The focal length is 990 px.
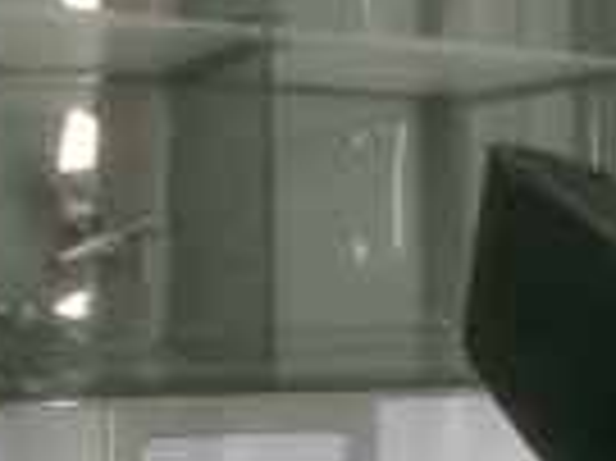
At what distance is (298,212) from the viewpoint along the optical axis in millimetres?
181

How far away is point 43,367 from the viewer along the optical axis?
0.14 m

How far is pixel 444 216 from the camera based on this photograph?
0.638ft

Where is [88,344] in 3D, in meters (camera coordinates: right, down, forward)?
(-0.036, 0.019, 0.160)

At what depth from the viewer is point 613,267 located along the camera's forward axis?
0.274 ft

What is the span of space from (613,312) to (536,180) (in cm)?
1.5

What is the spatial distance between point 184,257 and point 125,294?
1.2 centimetres

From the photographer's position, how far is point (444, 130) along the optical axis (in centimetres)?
19.3

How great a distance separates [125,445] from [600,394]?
0.07 metres

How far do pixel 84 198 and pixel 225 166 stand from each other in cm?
2.9

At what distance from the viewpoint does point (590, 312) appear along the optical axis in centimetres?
8.6

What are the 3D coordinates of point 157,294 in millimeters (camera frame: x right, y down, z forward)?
(-25, 11, 164)

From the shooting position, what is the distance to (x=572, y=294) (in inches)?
3.49

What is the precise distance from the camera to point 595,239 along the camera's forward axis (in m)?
0.09
